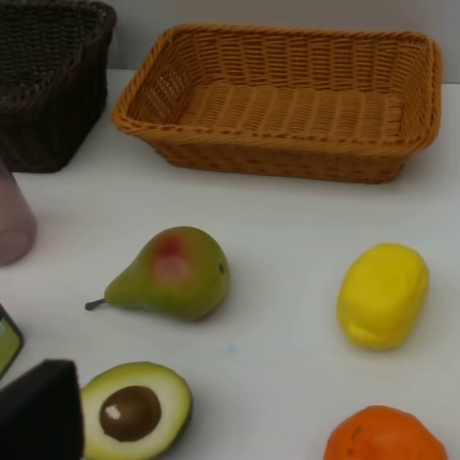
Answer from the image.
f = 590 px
[request] If this photo were printed on clear film and viewed from the back, would the red-blushed green pear be on the left or right of the round orange at (386, 447)?
[reply] Right
[request] Hit the round orange at (386, 447) sideways toward the nearest side edge of the frame. Which way is that, right or left?
[reply] Right
[request] If the robot exchanged the positions of the yellow toy lemon and the red-blushed green pear, would the red-blushed green pear appear on the left or right of the yellow toy lemon?
[reply] Right
